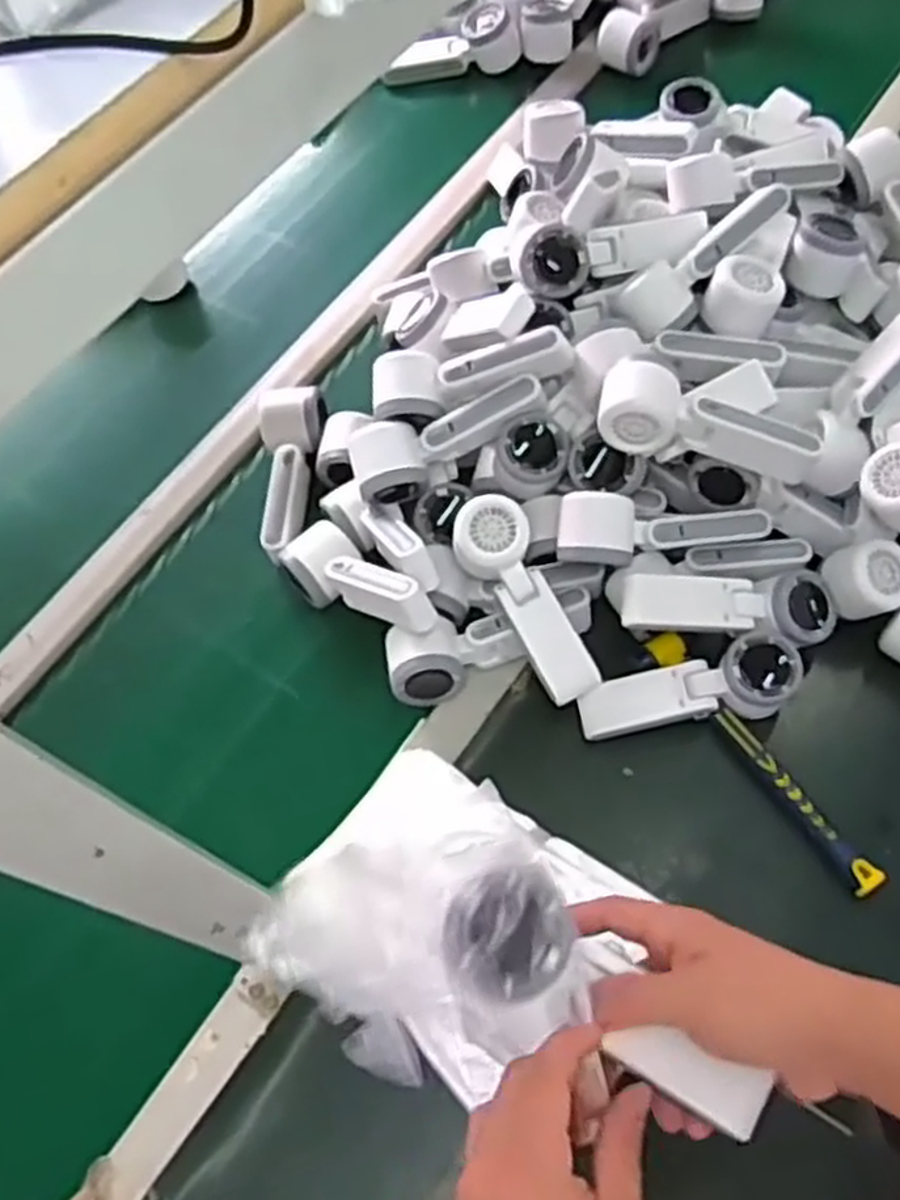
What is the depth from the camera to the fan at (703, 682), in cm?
73.1
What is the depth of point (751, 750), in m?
0.716
